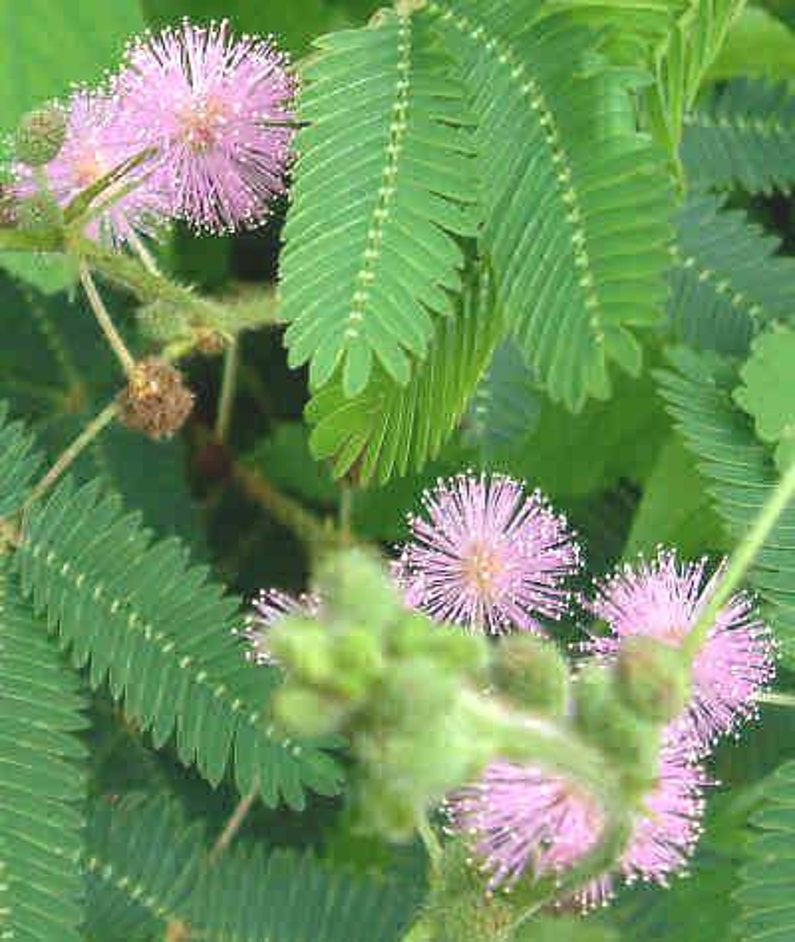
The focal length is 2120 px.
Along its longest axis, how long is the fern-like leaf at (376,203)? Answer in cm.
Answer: 4.1
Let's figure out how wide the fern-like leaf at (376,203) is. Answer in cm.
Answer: 1.9
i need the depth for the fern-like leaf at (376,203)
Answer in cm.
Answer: 22.8
